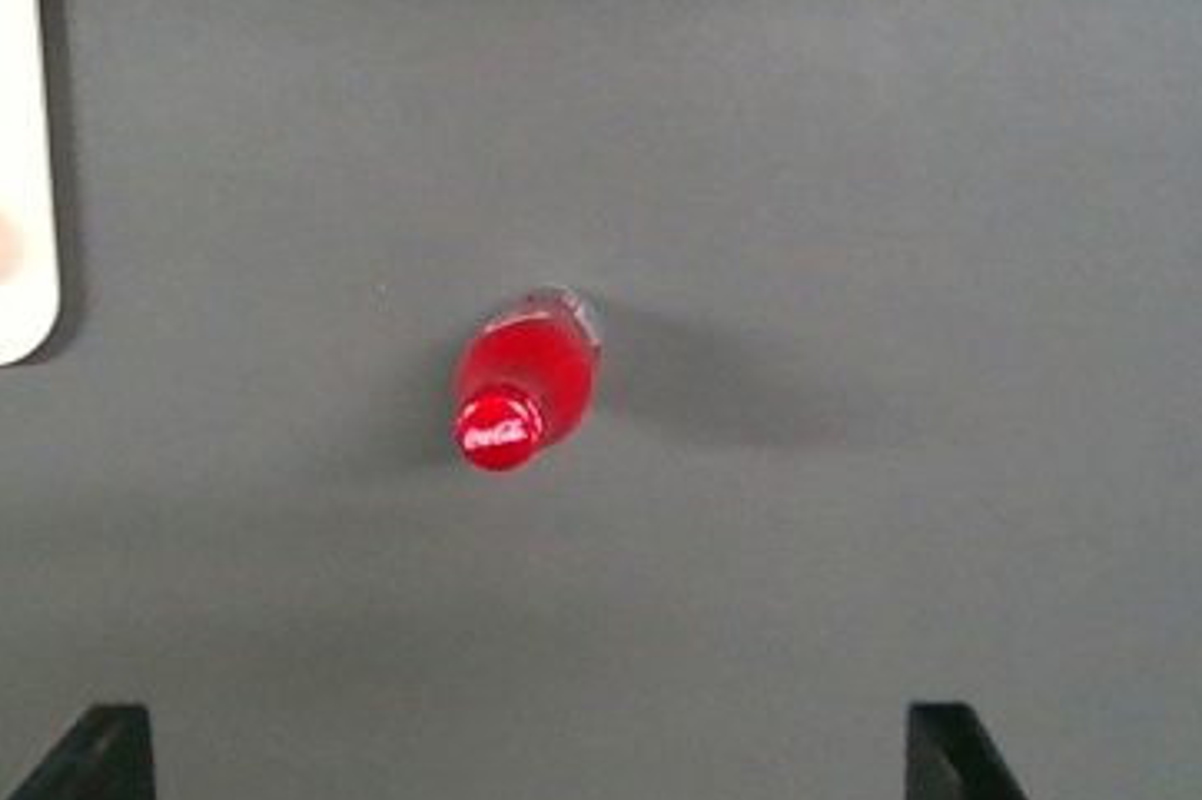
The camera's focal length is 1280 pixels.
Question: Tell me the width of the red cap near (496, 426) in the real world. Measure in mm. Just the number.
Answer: 27

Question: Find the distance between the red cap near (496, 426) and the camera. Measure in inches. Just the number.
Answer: 16.4

